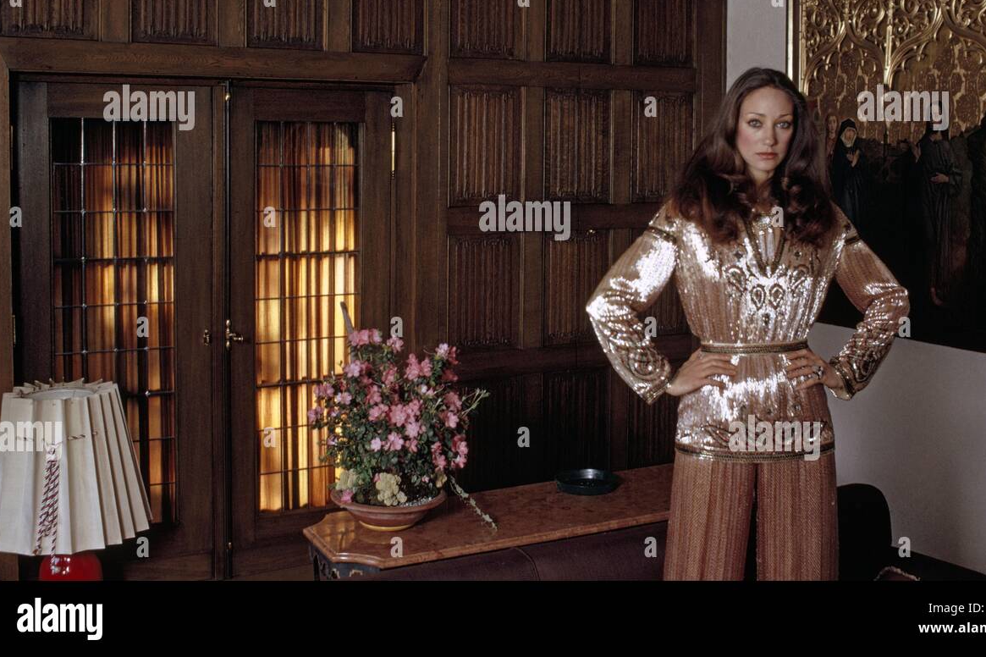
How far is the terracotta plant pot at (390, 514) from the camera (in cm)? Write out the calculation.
Opposite edges: (335, 502), (446, 496)
Physical size ≈ 28.8 cm
Size in pixels = √((446 − 335)² + (502 − 496)²) = 111 px
Focal length ≈ 1160 px
Depth = focal length × physical size ÷ size in pixels = 1160 × 28.8 ÷ 111 = 301.0 cm
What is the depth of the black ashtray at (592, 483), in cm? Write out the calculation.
Opposite edges: (555, 482), (620, 482)
Physical size ≈ 19.0 cm
Size in pixels = 620 − 555 = 65 px
Depth = focal length × physical size ÷ size in pixels = 1160 × 19.0 ÷ 65 = 339.1 cm
